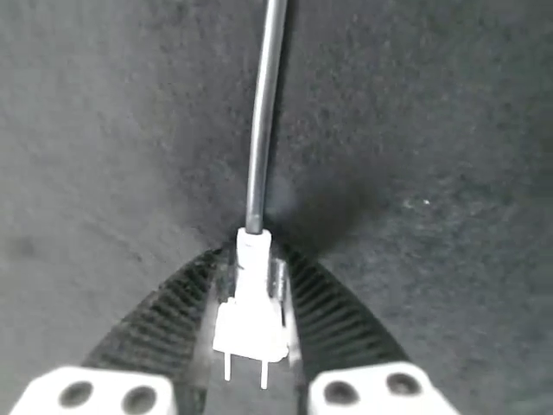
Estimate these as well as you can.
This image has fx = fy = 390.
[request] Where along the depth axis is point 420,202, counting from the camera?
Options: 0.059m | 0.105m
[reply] 0.105m
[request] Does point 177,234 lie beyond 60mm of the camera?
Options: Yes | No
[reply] Yes
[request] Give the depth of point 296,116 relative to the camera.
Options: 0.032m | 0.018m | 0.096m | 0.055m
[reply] 0.096m
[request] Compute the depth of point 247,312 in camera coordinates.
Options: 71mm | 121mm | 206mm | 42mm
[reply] 121mm
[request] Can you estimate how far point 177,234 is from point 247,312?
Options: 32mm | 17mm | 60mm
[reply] 32mm
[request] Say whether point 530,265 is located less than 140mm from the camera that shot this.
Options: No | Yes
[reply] Yes
